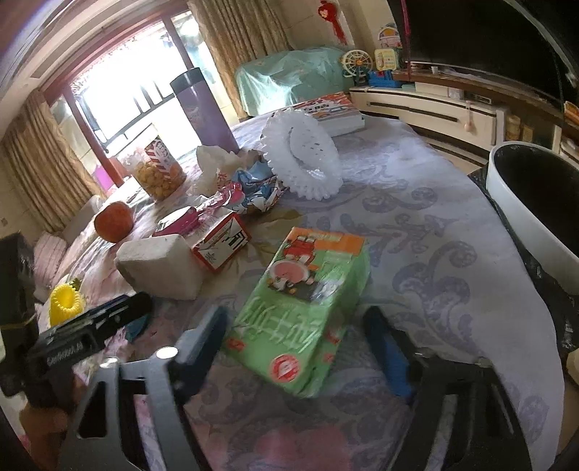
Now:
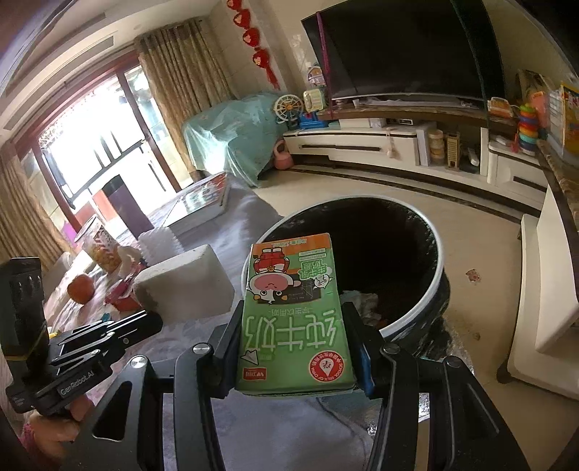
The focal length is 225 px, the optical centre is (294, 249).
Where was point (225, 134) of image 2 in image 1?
[287, 80]
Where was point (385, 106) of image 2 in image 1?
[466, 79]
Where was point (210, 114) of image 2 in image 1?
[267, 61]
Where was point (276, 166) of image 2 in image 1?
hidden
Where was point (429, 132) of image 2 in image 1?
[507, 115]
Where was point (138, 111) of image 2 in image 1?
[186, 55]
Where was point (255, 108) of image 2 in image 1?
[320, 59]
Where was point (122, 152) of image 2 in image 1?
[163, 98]
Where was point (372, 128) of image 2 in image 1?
[451, 98]
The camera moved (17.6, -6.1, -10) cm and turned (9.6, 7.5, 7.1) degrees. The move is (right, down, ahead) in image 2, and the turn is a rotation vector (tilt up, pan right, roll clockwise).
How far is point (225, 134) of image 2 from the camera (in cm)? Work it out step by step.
Match in image 1: (287, 80)
Lens distortion: too large to triangulate
Estimated depth ≈ 154.7 cm
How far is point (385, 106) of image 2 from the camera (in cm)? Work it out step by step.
Match in image 1: (466, 79)
Lens distortion: too large to triangulate
Estimated depth ≈ 98.5 cm
